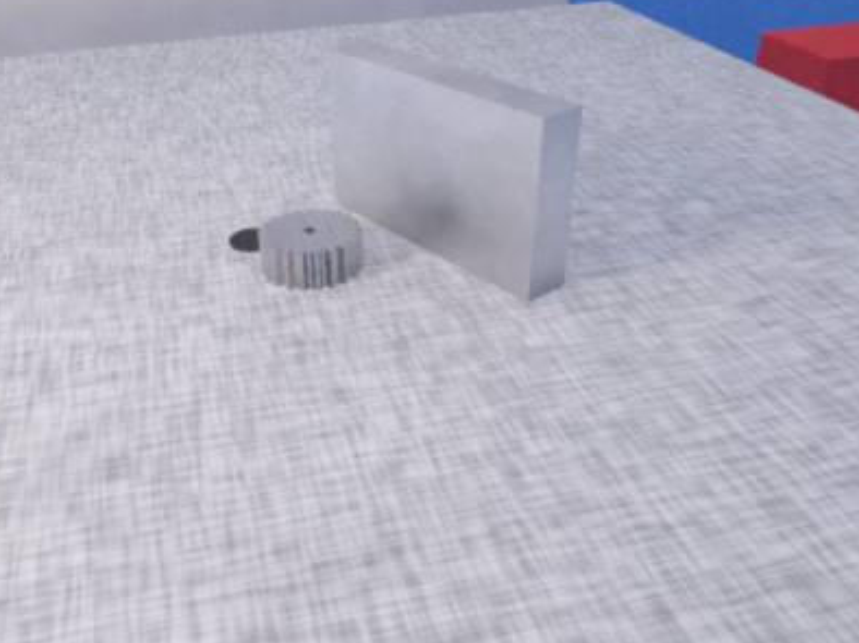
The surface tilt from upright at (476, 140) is 0°.
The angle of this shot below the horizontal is 32°.
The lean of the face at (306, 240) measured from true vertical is 89°.
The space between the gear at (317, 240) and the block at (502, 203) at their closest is 3 cm.
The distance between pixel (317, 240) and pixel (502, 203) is 8 cm.
